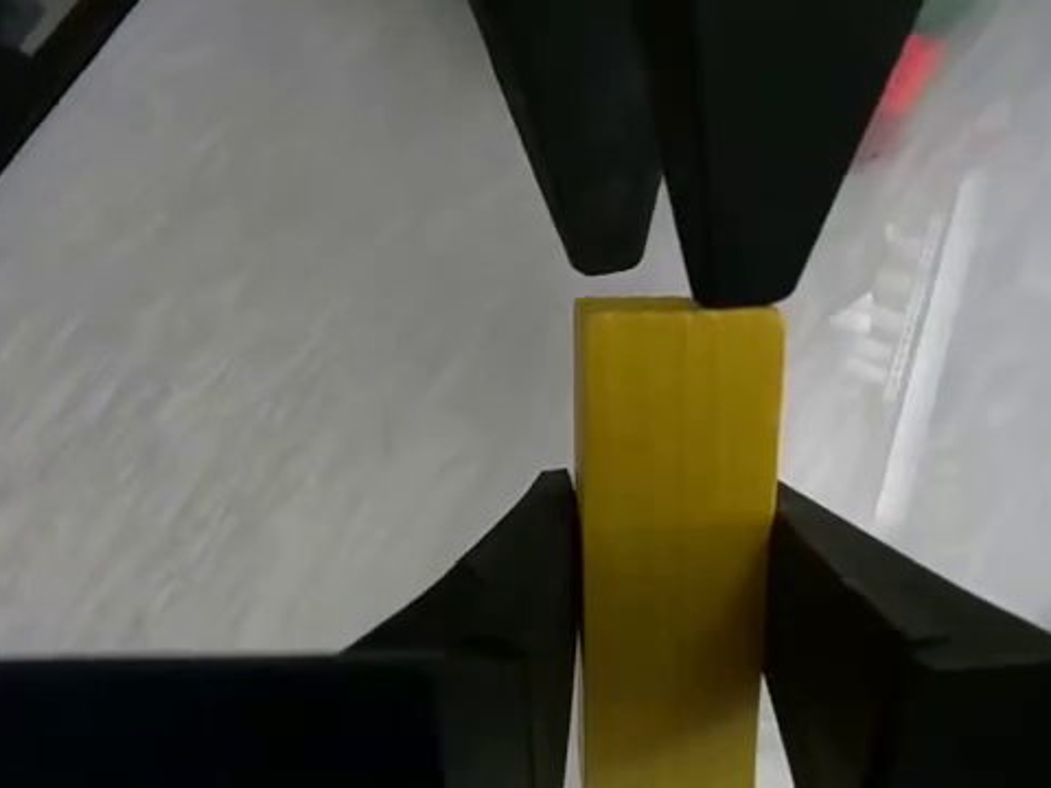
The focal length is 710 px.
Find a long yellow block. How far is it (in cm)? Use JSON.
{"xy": [679, 362], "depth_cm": 8.2}
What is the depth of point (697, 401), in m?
0.083
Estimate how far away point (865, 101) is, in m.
0.069
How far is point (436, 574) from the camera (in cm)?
21.7
